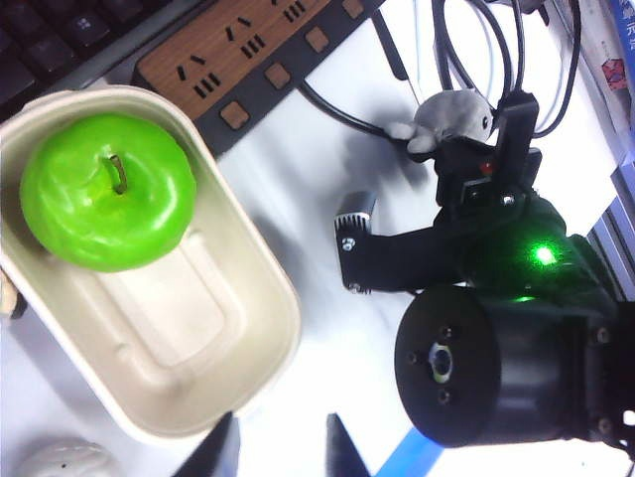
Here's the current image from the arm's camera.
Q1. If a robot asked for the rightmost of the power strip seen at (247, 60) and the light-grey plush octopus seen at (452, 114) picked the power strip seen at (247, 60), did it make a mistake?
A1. yes

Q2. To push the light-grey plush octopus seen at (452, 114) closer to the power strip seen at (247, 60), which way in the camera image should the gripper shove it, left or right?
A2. left

